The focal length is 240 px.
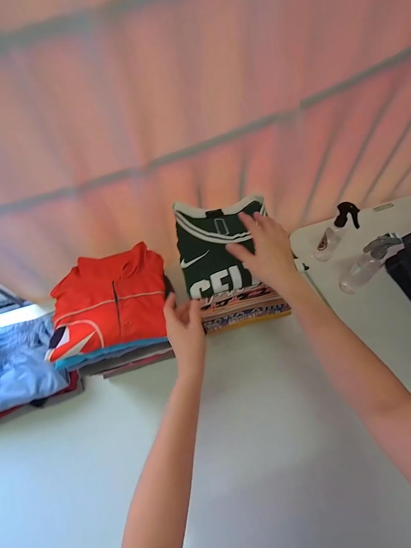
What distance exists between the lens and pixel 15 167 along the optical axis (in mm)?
414

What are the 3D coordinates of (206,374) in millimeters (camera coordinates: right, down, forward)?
(1, 228, 545)

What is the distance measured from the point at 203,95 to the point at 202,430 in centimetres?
64.7

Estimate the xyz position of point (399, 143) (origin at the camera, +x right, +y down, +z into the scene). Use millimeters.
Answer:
(536, -362, 663)

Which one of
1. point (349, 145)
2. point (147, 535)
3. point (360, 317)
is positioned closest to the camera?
point (147, 535)

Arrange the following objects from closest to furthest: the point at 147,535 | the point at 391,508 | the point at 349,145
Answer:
1. the point at 147,535
2. the point at 391,508
3. the point at 349,145

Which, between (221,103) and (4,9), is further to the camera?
(221,103)

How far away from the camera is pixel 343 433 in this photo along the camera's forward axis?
17.99 inches

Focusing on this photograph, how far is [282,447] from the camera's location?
0.482 metres

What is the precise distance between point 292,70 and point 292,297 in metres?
0.407

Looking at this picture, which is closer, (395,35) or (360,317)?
(395,35)

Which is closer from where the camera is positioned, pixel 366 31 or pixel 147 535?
pixel 147 535

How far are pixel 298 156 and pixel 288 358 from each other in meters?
0.488

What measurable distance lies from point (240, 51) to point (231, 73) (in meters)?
0.031

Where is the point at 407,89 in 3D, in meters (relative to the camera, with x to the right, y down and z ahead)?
(0.467, -0.427, 0.555)

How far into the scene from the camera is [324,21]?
15.32 inches

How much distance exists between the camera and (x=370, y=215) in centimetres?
84.4

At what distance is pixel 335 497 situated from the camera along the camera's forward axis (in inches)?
16.75

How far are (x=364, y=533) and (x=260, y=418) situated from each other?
0.718 feet

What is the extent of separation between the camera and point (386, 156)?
0.697 meters

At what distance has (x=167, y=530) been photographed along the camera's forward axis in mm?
255

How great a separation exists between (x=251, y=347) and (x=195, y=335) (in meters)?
0.251

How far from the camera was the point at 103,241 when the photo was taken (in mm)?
621
